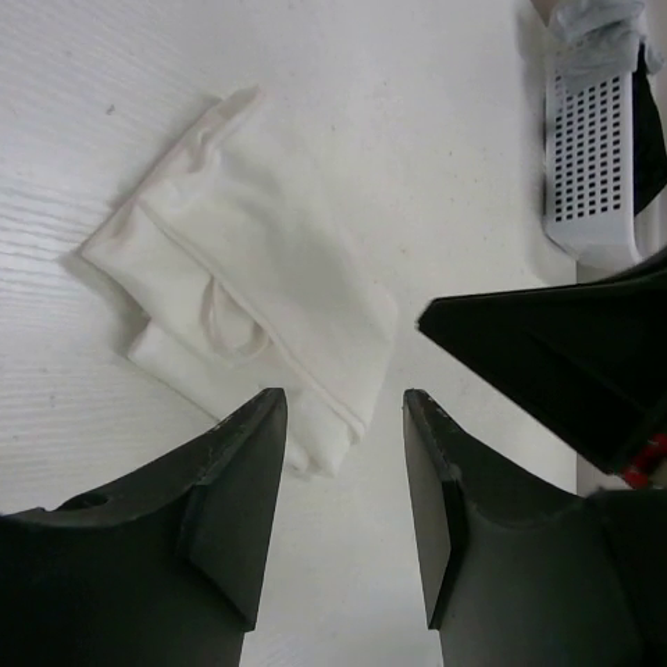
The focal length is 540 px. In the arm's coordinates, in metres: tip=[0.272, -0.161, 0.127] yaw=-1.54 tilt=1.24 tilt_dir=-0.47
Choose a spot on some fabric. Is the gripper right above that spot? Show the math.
Fabric: at (228, 246)
Going straight down, the gripper lands at: (113, 399)
Gap right in the picture ≈ 0.039 m
Gap up in the picture ≈ 0.068 m
Picture right, in the arm's axes = (cos(yaw), sin(yaw)) = (cos(-1.54), sin(-1.54)) = (0.031, -1.000)
Picture up, in the arm's axes = (-sin(yaw), cos(yaw)) = (1.000, 0.031)
Move = gap right × picture right + gap up × picture up = 0.039 × (0.031, -1.000) + 0.068 × (1.000, 0.031) = (0.069, -0.037) m
Target = tip + move = (0.272, -0.161) + (0.069, -0.037) = (0.341, -0.198) m
Distance to move = √(0.069² + (-0.037)²) = 0.078 m
Lined up (within 0.02 m)? 0.078 ≥ 0.02, so no
